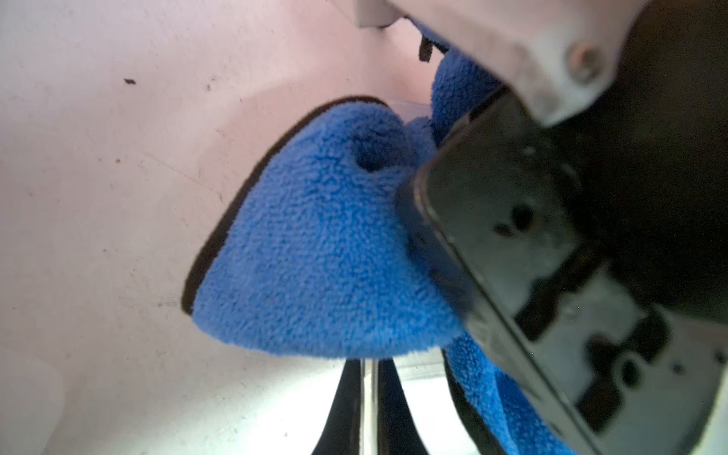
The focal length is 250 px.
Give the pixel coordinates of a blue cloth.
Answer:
[326, 251]

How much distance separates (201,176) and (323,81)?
0.269 ft

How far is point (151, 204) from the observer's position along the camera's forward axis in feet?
0.391

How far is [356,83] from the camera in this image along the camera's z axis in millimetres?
152

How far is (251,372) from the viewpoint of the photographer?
124 mm

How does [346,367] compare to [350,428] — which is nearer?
[350,428]

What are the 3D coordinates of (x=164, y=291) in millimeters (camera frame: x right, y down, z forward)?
(-92, 29, 117)

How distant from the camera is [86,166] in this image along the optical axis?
0.114m

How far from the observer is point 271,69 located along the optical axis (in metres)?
0.140

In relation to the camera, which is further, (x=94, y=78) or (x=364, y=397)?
(x=94, y=78)

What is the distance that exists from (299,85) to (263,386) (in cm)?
14.9

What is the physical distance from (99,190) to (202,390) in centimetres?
9.7

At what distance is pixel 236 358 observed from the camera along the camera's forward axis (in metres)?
0.123

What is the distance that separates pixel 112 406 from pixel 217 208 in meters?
0.089

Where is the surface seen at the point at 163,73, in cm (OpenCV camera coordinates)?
(-10.0, -7.0, 12.7)

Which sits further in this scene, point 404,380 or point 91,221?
point 404,380

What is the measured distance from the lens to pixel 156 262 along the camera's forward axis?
11.8 cm

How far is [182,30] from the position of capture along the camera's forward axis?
5.16 inches
